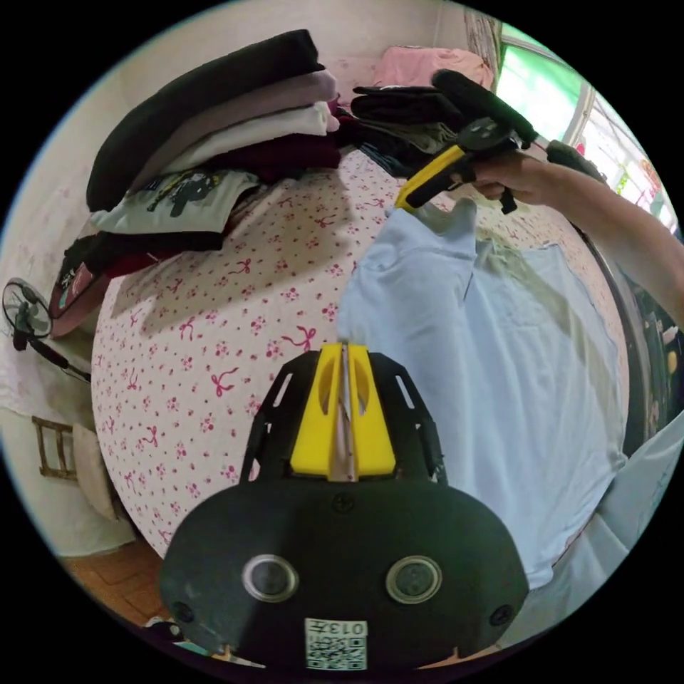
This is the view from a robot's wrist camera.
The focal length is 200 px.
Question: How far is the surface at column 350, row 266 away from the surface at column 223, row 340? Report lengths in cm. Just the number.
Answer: 16.7

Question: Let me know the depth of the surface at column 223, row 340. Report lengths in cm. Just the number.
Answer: 19.6

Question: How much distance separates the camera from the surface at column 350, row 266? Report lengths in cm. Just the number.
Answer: 22.3

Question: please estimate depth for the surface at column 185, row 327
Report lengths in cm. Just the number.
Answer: 20.3

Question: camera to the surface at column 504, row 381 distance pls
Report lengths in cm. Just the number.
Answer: 17.6

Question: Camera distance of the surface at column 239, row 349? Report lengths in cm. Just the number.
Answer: 19.3

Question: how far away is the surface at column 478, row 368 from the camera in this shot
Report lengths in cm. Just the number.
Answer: 18.2

